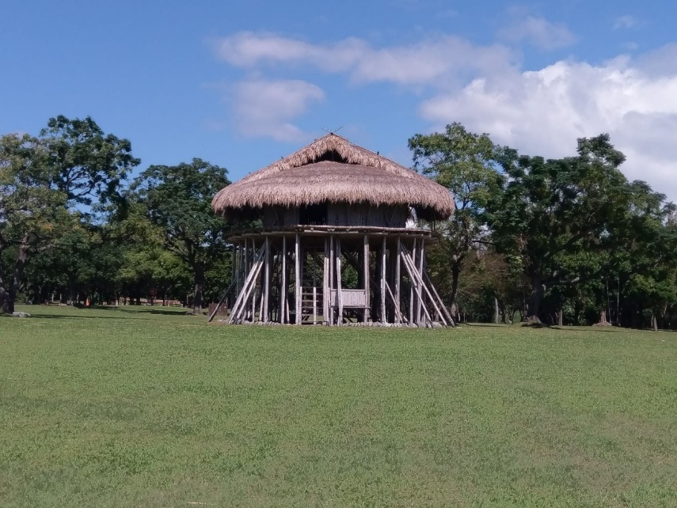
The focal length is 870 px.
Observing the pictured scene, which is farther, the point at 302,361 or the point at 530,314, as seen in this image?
the point at 530,314

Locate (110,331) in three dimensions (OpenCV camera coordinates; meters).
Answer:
(-6.97, 2.36, 26.56)

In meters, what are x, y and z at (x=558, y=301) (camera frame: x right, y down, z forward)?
(15.85, 3.45, 62.62)

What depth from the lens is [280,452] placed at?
8.70 m

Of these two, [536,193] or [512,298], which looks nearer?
[536,193]

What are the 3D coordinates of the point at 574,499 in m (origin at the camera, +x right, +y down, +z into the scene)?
(1.98, 2.06, 7.30)

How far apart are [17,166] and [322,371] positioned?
79.9 ft

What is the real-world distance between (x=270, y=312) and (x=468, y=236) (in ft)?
39.2

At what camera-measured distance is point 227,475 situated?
7.77 metres

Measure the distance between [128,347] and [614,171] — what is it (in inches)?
1140

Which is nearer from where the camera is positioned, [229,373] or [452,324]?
[229,373]

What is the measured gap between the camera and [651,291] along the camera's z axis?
51.9 meters

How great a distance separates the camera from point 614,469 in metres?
8.29

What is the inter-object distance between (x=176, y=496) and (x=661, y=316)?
6172 centimetres

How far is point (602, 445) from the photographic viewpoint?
30.7 feet

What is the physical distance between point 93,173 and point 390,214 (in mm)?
14380

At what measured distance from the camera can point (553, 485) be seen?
7.72 metres

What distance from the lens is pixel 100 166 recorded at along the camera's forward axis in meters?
39.8

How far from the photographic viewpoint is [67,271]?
7331 cm

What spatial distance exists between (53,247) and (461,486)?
32.6 m

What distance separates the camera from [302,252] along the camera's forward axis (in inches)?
1505

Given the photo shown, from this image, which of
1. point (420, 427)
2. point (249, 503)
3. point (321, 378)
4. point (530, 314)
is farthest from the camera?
point (530, 314)

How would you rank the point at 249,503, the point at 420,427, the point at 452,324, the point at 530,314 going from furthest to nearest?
1. the point at 530,314
2. the point at 452,324
3. the point at 420,427
4. the point at 249,503
